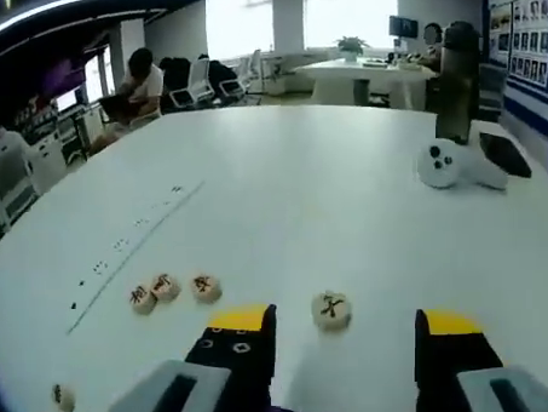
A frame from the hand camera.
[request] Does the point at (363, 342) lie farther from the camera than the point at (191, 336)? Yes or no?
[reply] no
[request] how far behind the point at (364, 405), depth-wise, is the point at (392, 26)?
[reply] 110.6 in
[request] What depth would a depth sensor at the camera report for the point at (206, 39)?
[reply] 174.7 in
